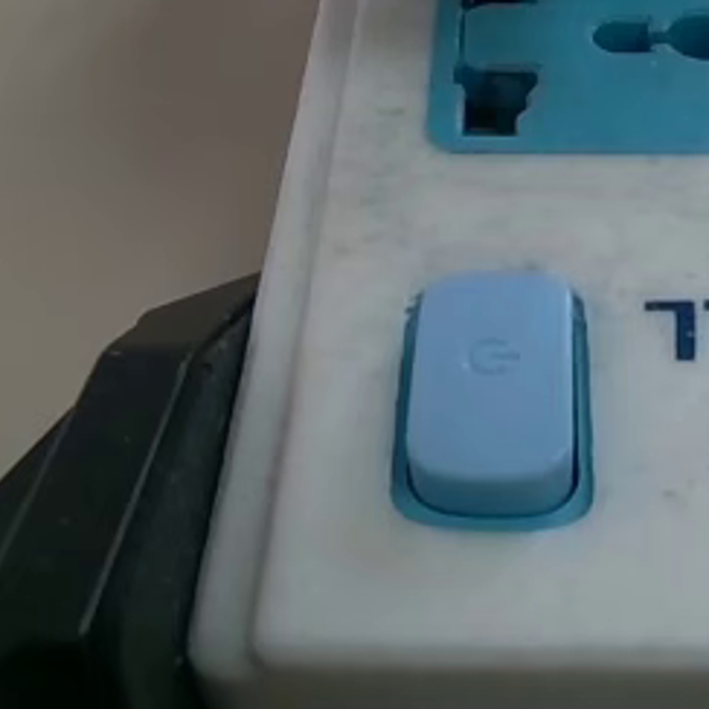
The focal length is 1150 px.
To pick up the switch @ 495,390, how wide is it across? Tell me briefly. Something like 12 mm.
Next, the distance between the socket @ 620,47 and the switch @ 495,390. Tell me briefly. I get 47 mm.
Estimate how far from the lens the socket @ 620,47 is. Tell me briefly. The camera is 111 mm from the socket @ 620,47.
